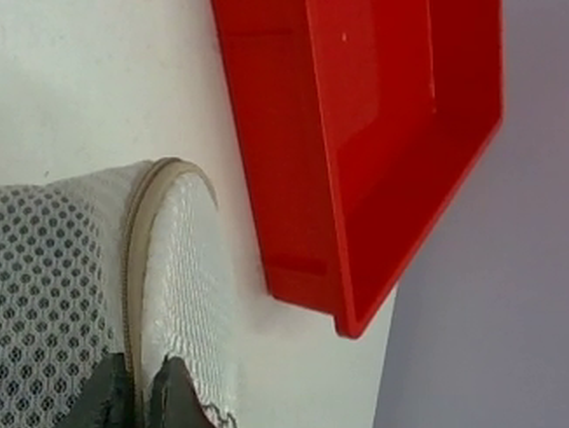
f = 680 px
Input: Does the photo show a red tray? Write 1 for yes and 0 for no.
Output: 1
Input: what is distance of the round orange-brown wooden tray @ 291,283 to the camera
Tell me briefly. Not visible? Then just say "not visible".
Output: not visible
